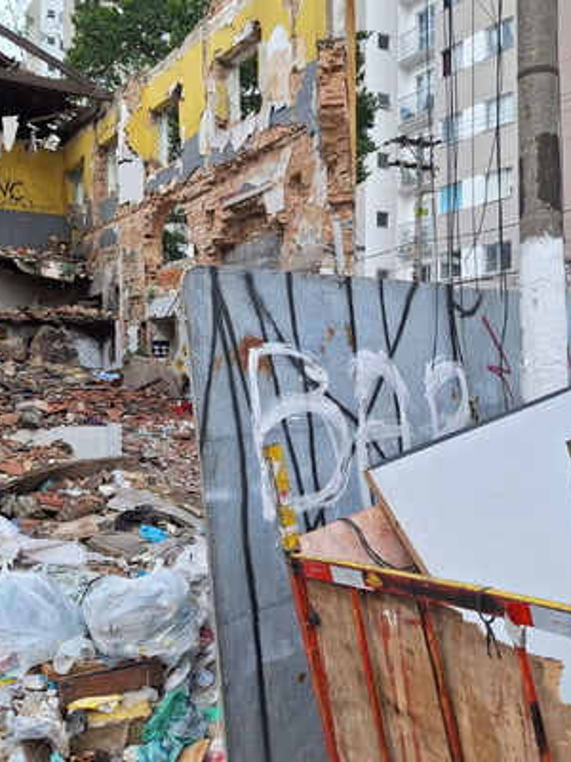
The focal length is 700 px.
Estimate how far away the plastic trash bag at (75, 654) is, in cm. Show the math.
Edges: (51, 665), (93, 643)
Real size ≈ 21.8 cm
Size in the image = sqrt((93 - 51)^2 + (665 - 643)^2) = 47 px
Distance from the camera = focal length * real size / size in the image = 700 * 21.8 / 47 = 324.7 cm
